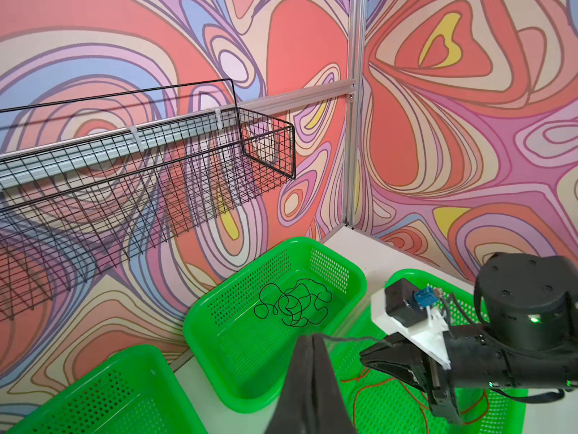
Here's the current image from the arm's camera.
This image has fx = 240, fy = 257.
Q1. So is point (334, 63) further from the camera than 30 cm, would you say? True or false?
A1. true

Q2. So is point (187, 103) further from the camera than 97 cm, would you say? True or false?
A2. false

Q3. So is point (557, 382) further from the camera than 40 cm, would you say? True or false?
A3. false

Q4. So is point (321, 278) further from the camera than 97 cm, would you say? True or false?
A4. false

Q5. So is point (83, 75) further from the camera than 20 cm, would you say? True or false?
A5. true

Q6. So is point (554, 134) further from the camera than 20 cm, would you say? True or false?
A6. true

